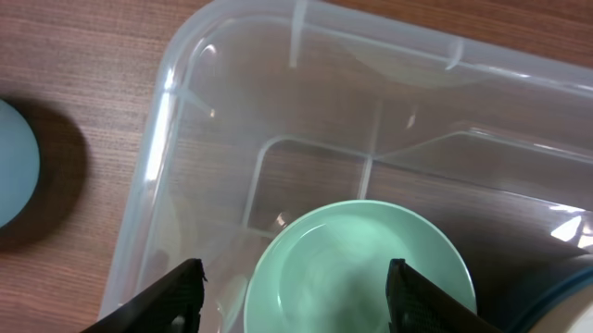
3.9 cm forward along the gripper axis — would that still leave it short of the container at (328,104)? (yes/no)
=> yes
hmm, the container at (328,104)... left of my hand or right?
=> right
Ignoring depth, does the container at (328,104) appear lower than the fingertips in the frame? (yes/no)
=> no
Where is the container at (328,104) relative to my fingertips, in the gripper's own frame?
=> right 1.5 cm, up 3.7 cm and forward 6.4 cm
